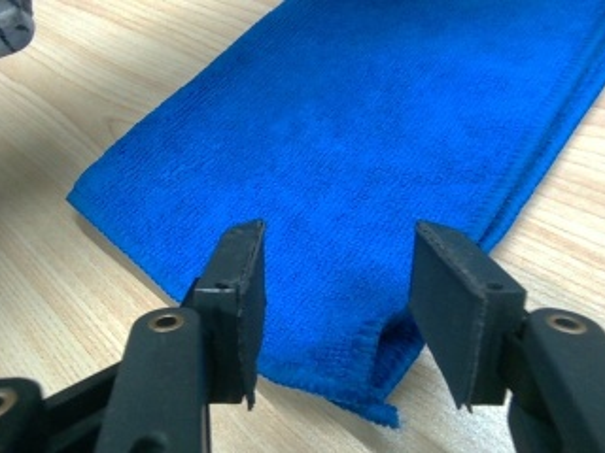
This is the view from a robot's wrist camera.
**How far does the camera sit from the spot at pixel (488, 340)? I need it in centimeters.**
Around 6.9 cm.

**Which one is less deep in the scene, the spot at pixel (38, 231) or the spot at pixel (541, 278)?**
The spot at pixel (541, 278), by the look of it.

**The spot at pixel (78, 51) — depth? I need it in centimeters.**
24.5 cm, roughly.

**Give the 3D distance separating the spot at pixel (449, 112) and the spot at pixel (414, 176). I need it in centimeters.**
I get 3.6 cm.

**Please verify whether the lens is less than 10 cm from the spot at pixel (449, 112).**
no

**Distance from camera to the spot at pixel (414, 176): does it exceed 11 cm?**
yes

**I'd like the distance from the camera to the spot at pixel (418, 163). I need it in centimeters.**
Roughly 15.9 cm from the viewpoint.

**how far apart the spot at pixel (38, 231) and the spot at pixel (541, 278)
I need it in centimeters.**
Roughly 19.8 cm.

